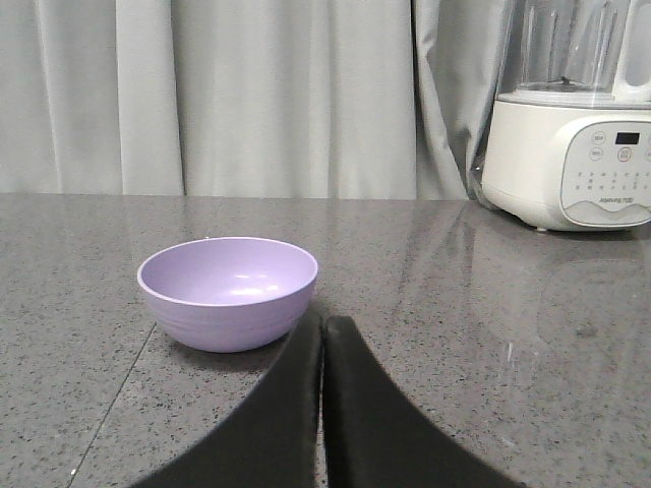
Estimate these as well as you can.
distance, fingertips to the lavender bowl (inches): 13.0
